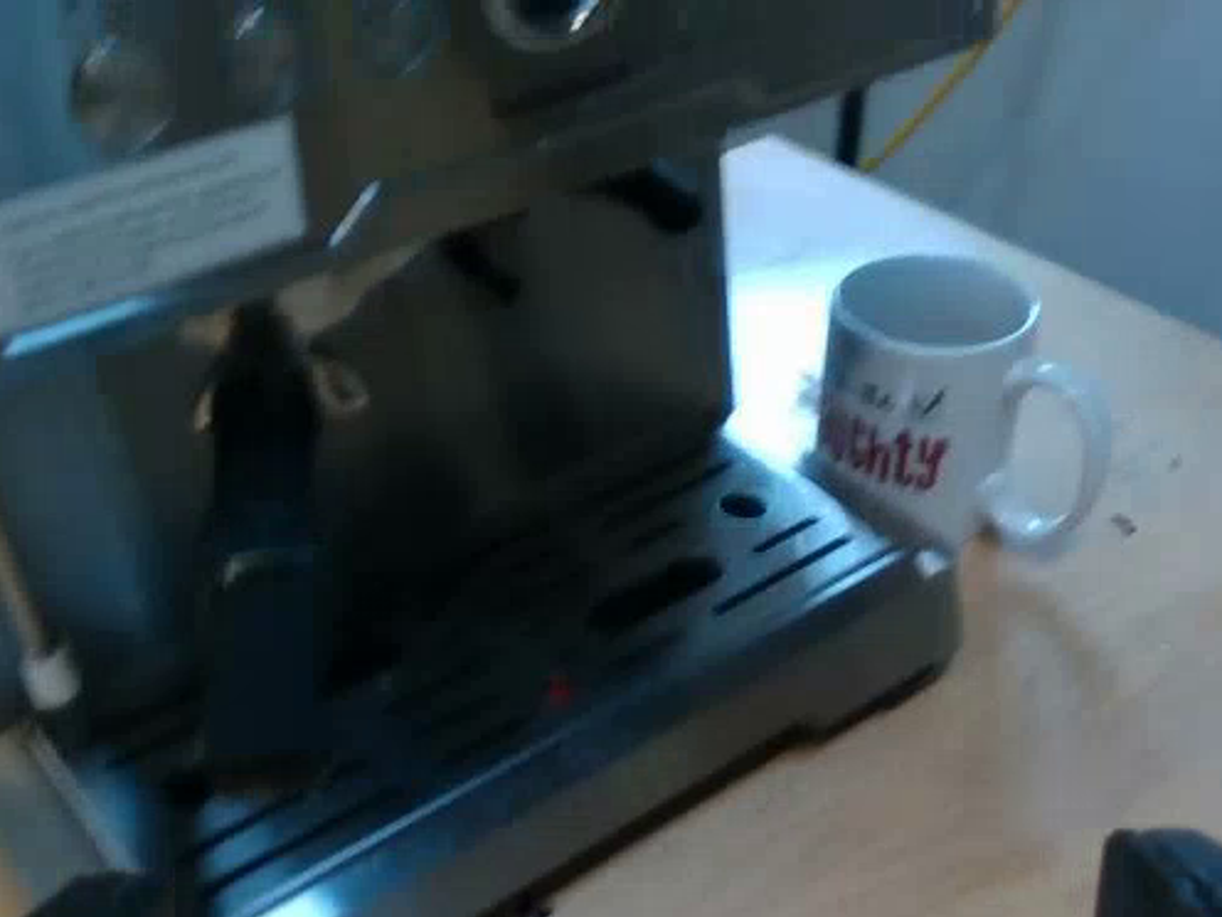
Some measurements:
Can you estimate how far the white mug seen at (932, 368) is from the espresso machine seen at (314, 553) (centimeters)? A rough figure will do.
33cm.
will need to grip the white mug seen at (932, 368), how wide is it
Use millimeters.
107mm.
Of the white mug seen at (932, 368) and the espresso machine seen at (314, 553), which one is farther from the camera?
The white mug.
